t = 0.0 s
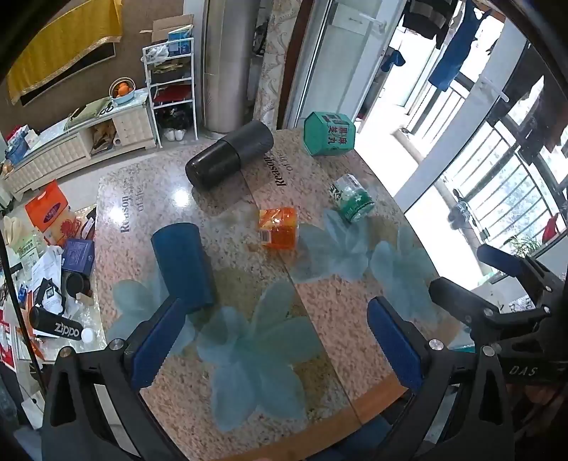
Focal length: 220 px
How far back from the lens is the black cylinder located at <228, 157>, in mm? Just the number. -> 361
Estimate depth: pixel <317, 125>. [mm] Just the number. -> 431
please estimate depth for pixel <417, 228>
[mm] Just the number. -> 1525
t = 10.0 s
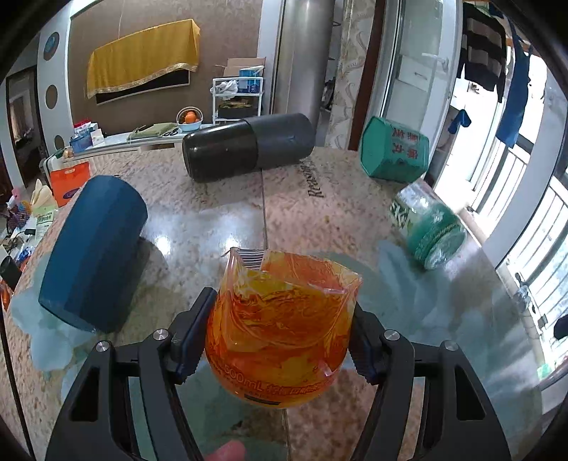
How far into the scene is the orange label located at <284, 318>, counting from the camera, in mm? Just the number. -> 64
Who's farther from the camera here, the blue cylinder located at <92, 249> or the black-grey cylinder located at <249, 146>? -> black-grey cylinder
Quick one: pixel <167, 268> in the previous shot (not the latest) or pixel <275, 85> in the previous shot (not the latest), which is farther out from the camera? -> pixel <275, 85> in the previous shot (not the latest)
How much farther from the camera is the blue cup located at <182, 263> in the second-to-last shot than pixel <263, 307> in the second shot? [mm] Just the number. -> 193
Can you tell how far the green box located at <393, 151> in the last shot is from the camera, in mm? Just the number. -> 271
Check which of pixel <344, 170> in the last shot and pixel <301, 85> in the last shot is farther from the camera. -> pixel <301, 85> in the last shot
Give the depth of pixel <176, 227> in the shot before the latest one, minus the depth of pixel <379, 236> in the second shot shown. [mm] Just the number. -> 45
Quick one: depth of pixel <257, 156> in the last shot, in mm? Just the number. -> 263
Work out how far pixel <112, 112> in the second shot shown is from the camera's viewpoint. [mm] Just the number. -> 1352
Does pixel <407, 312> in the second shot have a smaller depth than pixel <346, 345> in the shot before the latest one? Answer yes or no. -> yes
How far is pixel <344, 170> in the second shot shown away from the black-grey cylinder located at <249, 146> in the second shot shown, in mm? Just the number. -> 168
